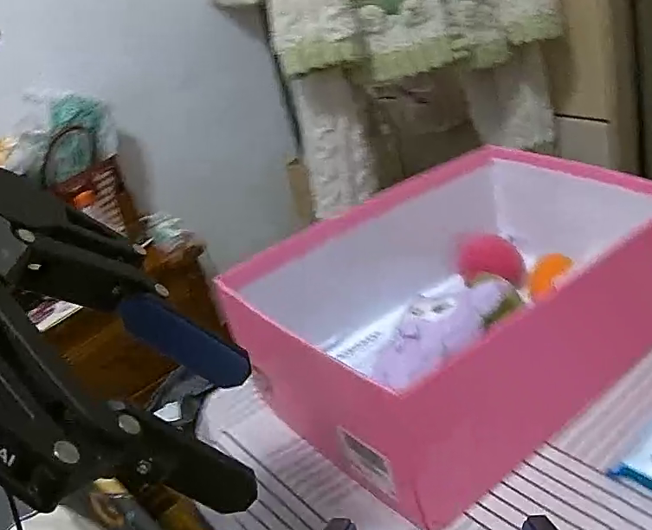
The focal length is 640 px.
Question: need distance the point at (478, 356) to the point at (344, 179)
(Unit: centimetres)
Answer: Around 87.3 cm.

Question: need distance the point at (519, 331) to the point at (603, 2)
(Unit: centimetres)
Answer: Around 110.2 cm.

Question: need distance the point at (372, 315) to the point at (233, 53)
(Unit: centimetres)
Answer: Around 124.8 cm.

Question: How far off is the point at (388, 331) from whoever took this picture? (Unit: centimetres)
Answer: 53.2 cm from the camera.

Question: So which is further, the point at (478, 356) or the point at (603, 2)?
Answer: The point at (603, 2) is deeper.

Question: i need the depth for the point at (233, 53)
(Unit: centimetres)
Answer: Depth: 160.4 cm.

